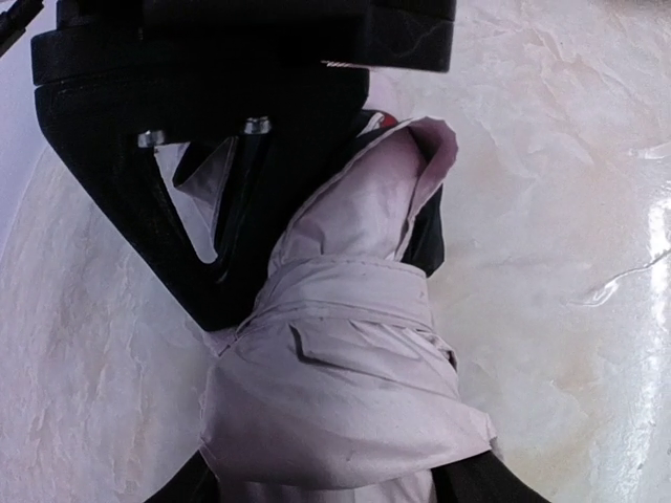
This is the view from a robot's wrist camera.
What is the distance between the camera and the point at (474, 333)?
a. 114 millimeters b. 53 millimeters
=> a
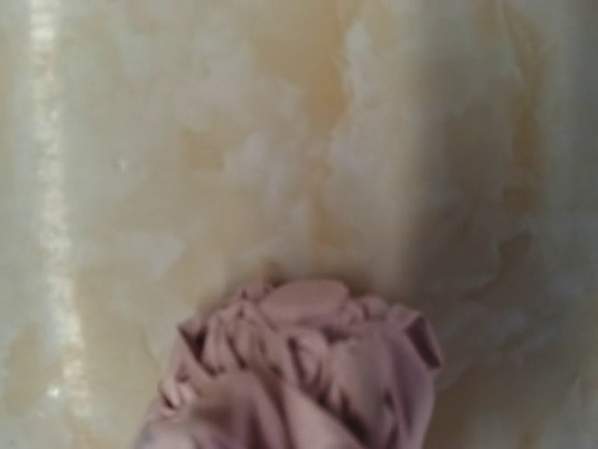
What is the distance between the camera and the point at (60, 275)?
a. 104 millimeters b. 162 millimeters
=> a
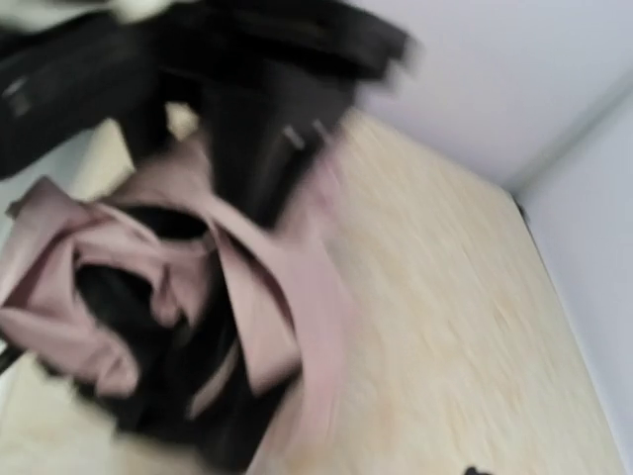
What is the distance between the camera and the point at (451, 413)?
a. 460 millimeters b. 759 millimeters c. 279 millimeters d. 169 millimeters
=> a
